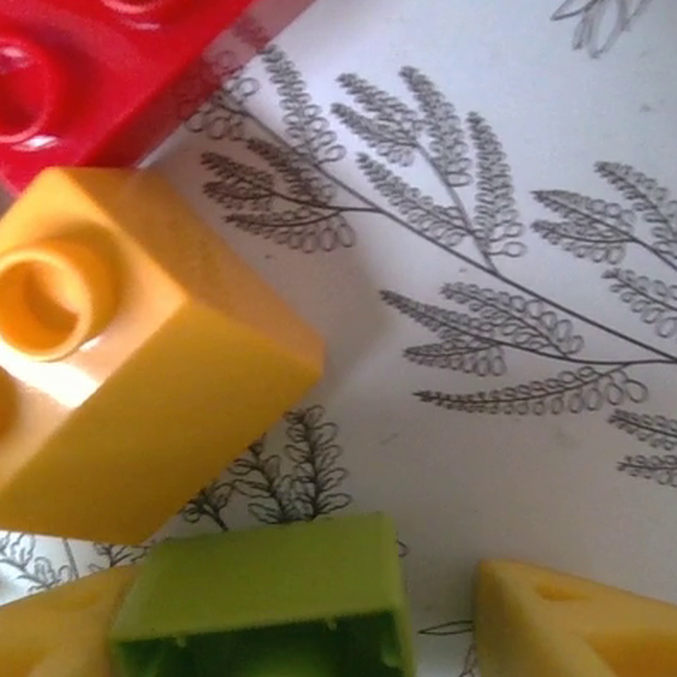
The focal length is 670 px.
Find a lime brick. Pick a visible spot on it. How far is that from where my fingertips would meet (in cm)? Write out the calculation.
Where the fingertips would meet: pixel (316, 593), depth ≈ 9.3 cm
Lime brick: pixel (263, 603), depth ≈ 7.3 cm
Forward = object depth - fingertip depth = 7.3 - 9.3 = -2.0 cm
Right of the fingertips ≈ -0.6 cm
Down from the fingertips ≈ -0.6 cm
Distance = √(forward² + right² + down²) = √((-2.0)² + (-0.6)² + (-0.6)²) = 2.2 cm
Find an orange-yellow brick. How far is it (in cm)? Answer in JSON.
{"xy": [88, 354], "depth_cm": 5.8}
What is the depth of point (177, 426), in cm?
6.8
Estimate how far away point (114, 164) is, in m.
0.072
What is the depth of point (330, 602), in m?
0.072
